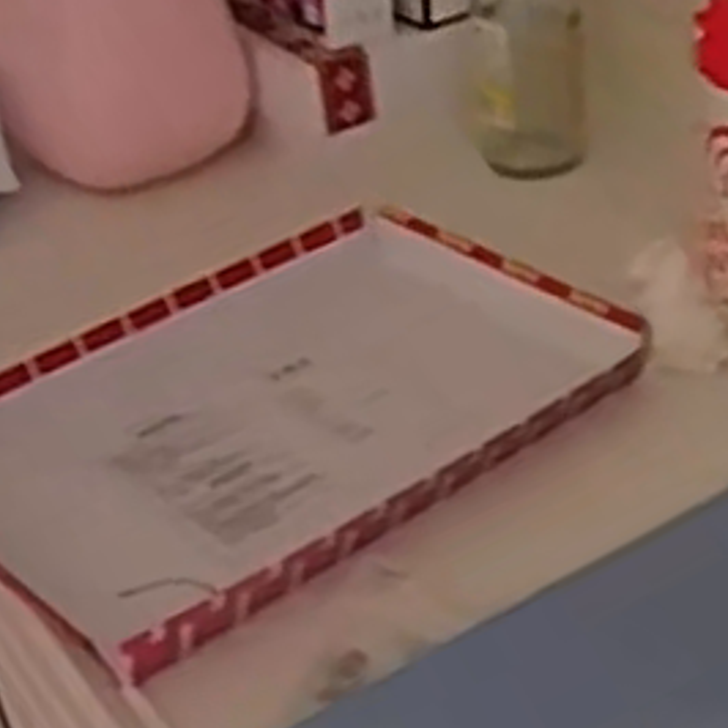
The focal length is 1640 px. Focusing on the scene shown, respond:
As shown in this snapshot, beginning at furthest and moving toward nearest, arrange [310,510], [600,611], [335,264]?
[335,264] → [310,510] → [600,611]

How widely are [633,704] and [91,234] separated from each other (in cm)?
52.3

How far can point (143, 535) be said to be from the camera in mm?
795

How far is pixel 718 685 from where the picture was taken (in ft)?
2.306

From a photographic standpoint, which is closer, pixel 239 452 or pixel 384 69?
pixel 239 452

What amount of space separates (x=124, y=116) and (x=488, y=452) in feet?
1.601

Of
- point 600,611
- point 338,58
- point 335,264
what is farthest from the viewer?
point 338,58

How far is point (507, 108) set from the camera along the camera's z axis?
1.046 metres

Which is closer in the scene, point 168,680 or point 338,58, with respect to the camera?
point 168,680

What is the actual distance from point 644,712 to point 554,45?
0.470 metres

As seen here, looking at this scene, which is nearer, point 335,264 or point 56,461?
point 56,461

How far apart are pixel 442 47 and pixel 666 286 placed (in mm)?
277

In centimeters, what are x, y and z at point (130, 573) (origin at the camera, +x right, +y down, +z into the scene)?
(-10.9, 9.8, 77.6)

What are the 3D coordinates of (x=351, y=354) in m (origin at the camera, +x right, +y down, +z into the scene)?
(-0.006, -0.005, 0.887)

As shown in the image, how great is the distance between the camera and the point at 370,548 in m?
0.778

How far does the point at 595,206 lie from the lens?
3.423ft

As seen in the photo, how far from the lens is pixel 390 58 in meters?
1.066

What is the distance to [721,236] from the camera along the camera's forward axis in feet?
2.754

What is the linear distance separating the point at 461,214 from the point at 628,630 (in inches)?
17.12

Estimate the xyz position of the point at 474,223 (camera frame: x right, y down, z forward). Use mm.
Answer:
(74, -93, 1084)

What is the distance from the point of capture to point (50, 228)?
106.5cm

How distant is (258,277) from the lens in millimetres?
948

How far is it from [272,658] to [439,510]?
4.35 inches
